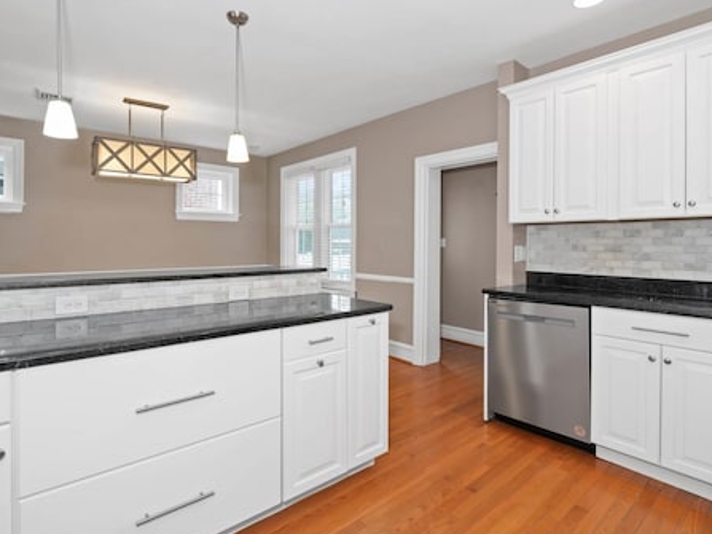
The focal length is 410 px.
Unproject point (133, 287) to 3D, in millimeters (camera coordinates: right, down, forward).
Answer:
(-1094, 98, 1914)

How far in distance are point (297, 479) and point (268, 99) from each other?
10.8ft

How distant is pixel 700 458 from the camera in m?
2.17

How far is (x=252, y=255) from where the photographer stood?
245 inches

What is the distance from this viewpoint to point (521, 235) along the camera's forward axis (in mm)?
3289

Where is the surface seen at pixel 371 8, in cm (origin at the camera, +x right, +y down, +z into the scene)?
(9, -155, 237)

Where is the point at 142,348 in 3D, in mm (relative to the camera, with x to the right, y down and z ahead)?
(-773, 290, 1426)

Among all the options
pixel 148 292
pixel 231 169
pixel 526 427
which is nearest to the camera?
pixel 148 292

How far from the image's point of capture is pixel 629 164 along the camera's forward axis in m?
2.52

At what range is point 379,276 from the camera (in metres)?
4.58

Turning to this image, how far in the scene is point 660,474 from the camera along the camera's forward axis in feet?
7.70

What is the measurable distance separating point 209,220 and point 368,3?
411cm

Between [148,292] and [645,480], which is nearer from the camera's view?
[148,292]

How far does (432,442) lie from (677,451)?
49.0 inches

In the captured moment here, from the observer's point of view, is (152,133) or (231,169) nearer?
(152,133)

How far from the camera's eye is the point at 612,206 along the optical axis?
8.54ft

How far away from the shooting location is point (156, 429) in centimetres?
150

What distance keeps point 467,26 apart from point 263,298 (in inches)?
85.4

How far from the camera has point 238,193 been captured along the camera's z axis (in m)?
5.94

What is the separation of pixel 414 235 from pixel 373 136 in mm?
1306

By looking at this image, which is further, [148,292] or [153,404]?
[148,292]

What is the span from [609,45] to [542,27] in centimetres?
58

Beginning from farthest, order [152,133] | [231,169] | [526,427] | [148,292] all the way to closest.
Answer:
[231,169]
[152,133]
[526,427]
[148,292]
